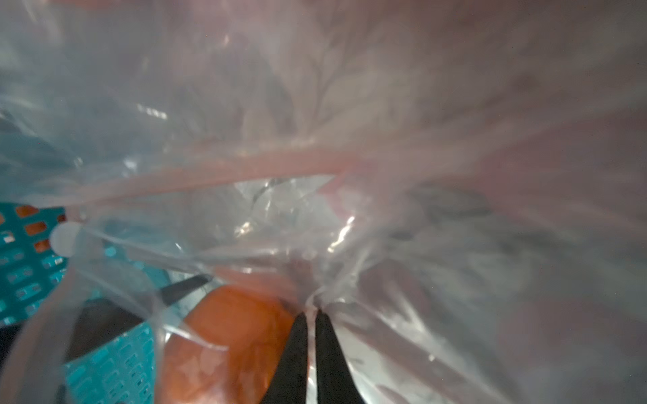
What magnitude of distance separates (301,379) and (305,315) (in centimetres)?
2.7

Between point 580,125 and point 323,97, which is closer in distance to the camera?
point 580,125

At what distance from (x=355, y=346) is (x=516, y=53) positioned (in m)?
0.104

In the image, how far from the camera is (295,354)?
0.233ft

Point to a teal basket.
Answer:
[28, 251]

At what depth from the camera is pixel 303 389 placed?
0.212ft

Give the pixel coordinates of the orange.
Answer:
(231, 336)

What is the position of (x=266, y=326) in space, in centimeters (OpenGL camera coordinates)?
(-1.8, -4.7, -8.9)

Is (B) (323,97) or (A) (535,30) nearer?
(A) (535,30)

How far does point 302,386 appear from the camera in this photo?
2.56 inches

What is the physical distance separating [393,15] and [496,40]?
0.022m

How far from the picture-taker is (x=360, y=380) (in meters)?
0.102

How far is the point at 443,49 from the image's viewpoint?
5.0cm

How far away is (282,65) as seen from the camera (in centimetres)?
6.5

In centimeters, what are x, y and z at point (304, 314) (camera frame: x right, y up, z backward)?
(-0.4, -4.4, -9.1)

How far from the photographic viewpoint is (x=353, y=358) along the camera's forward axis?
0.101m

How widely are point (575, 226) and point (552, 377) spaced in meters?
0.041

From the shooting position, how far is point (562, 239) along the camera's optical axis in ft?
0.163
